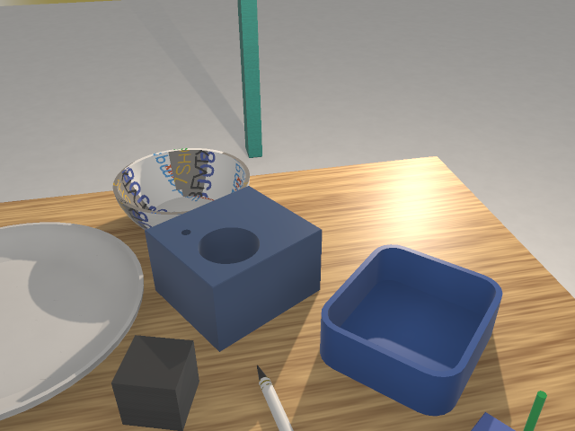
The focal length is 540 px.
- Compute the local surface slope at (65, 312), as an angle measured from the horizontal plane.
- 0°
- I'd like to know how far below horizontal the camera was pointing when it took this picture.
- 33°
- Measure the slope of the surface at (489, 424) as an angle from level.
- 0°
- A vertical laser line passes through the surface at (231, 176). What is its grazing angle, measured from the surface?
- 24°
